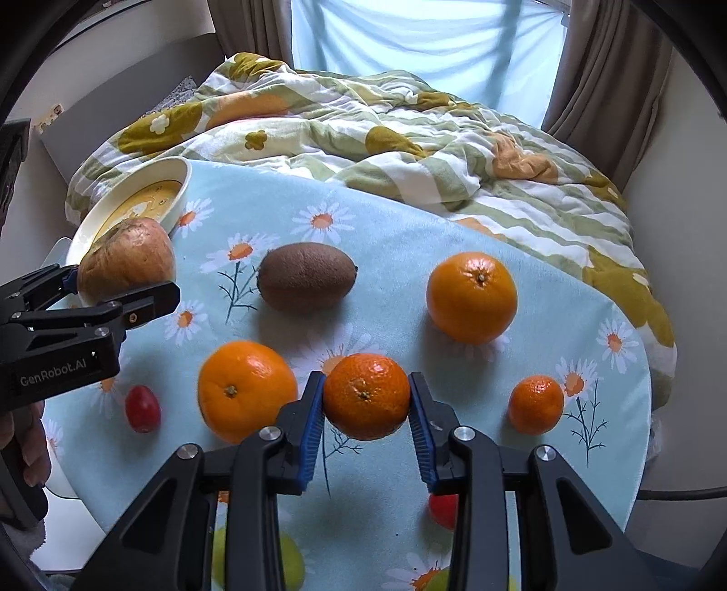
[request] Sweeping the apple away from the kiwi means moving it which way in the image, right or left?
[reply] left
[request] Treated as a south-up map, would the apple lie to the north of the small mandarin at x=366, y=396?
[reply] no
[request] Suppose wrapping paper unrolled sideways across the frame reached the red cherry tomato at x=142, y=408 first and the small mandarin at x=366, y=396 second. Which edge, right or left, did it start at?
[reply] left
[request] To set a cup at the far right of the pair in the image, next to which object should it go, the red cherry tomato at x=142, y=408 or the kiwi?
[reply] the kiwi
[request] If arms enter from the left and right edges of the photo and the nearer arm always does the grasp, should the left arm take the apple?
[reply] yes
